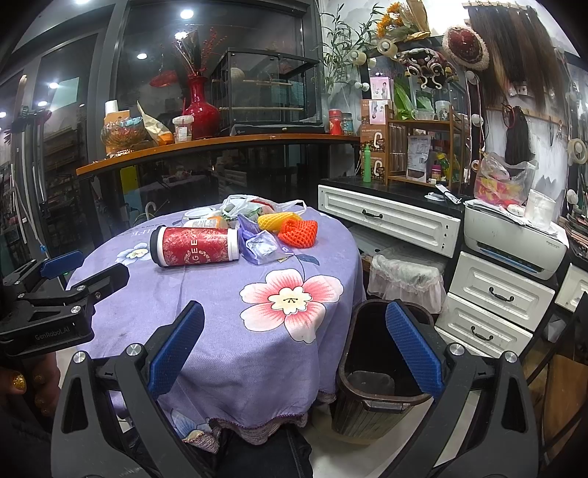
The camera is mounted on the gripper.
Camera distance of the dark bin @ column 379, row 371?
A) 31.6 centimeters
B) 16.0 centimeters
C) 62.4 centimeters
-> C
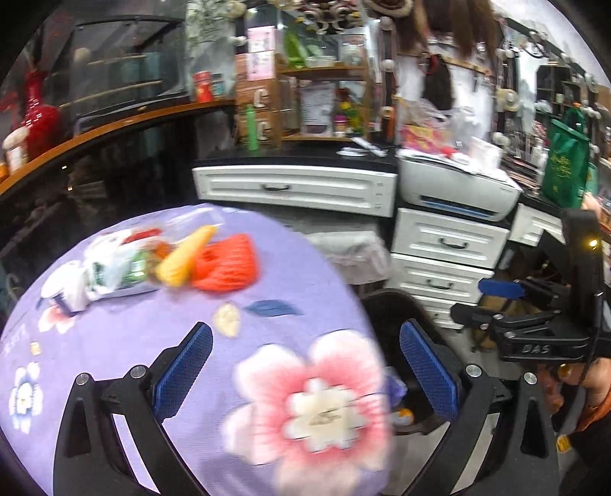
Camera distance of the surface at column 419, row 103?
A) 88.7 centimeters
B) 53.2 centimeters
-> B
